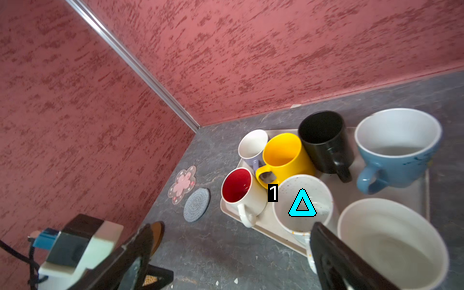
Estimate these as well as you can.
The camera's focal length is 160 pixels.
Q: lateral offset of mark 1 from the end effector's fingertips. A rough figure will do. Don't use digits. Fifteen centimetres right.
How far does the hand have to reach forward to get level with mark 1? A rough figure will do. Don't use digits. Seventeen centimetres.
